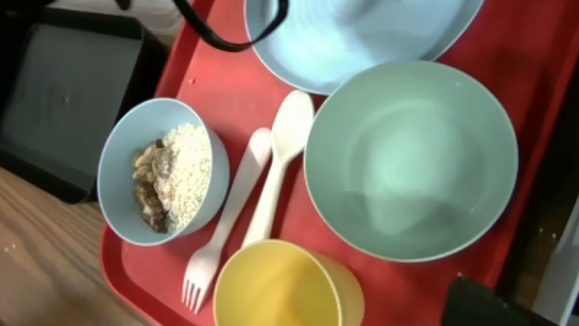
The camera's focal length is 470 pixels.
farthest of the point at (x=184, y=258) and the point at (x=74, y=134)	point at (x=74, y=134)
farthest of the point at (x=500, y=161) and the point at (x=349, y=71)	point at (x=349, y=71)
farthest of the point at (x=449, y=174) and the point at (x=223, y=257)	point at (x=223, y=257)
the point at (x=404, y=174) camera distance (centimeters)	33
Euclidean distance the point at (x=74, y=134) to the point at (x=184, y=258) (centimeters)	20
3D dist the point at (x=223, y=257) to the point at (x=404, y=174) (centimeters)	15
